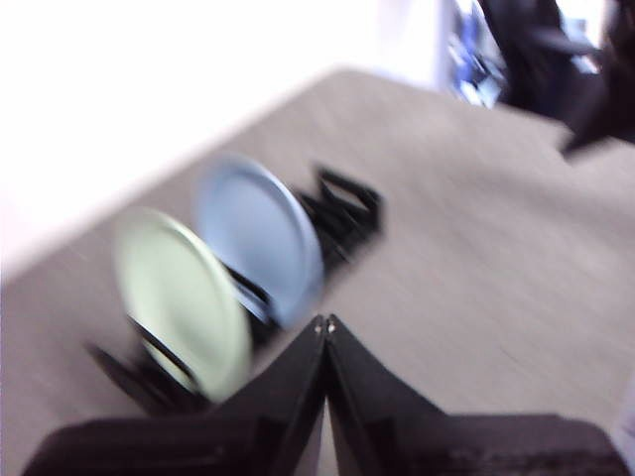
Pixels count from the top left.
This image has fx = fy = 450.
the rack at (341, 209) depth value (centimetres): 63.4
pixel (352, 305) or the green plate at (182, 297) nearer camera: green plate at (182, 297)
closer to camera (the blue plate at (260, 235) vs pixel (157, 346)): pixel (157, 346)
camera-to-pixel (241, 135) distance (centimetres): 89.6
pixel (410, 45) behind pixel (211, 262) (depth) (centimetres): 96.9
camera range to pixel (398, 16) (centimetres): 129.1
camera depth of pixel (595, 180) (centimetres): 73.6
